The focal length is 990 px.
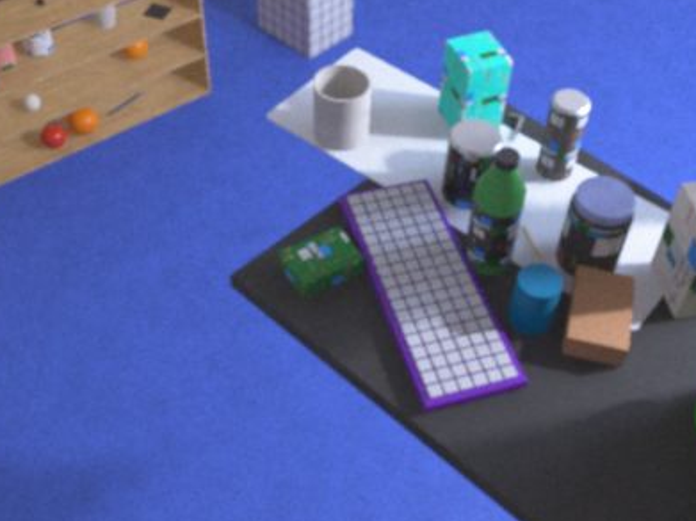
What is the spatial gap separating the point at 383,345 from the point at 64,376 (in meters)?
1.26

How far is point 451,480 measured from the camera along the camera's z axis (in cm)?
211.7

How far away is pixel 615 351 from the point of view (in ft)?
3.89

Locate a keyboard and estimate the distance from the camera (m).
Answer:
(429, 296), 1.248 m

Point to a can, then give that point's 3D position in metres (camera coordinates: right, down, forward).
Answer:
[563, 134], at (0.295, -0.173, 1.340)

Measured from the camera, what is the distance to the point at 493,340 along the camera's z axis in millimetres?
1207

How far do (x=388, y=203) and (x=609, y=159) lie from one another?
161.6 cm

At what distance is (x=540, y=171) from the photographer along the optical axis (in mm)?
1410

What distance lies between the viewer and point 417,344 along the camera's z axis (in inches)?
47.19

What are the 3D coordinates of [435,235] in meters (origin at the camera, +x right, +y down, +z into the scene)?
(0.117, -0.033, 1.320)

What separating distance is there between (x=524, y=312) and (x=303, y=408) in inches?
43.40

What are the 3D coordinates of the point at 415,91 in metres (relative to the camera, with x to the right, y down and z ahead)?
(0.106, -0.263, 1.536)

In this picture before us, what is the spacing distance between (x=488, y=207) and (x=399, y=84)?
1.346ft

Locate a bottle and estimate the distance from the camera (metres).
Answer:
(495,214), 1.209 metres

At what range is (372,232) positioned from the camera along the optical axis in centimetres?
131.7

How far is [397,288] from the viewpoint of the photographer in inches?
49.39

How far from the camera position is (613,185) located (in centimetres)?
123.6
